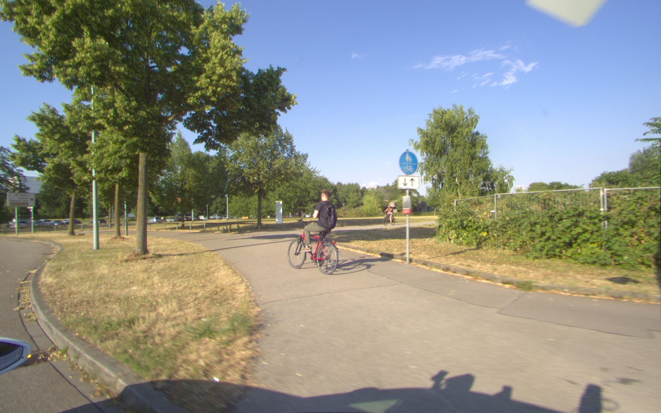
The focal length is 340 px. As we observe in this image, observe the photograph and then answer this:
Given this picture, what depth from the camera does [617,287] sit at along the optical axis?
580cm

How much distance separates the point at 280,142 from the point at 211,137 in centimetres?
1259

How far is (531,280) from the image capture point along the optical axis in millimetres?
6685

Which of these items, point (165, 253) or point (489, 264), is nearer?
point (489, 264)

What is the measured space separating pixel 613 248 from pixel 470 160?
25.6 meters

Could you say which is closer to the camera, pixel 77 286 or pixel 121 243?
pixel 77 286

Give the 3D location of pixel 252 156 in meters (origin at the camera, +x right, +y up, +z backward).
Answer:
(-5.09, 3.52, -21.90)

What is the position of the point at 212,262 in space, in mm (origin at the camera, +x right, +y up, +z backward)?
(-3501, -1419, -9984)

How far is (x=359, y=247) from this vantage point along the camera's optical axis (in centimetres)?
1242

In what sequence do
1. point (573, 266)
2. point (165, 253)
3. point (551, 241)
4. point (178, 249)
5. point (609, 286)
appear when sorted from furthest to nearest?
point (178, 249) > point (165, 253) > point (551, 241) > point (573, 266) > point (609, 286)

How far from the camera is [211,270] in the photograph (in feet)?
28.6

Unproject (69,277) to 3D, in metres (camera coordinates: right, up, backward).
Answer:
(-5.96, -1.43, -7.70)

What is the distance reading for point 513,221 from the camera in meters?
11.9

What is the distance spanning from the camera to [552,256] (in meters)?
9.40

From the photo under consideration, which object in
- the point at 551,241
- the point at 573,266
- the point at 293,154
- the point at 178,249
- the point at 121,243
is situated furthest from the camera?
the point at 293,154

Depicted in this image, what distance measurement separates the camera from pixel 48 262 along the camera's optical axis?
10.2 meters

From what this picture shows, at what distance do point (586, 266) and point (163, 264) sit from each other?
37.7 ft

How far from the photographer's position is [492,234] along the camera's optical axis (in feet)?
40.1

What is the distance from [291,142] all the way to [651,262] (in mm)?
20549

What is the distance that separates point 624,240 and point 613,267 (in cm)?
91

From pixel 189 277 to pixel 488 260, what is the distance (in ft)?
25.8

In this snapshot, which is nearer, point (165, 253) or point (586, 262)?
point (586, 262)

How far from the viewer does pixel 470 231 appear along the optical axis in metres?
14.5
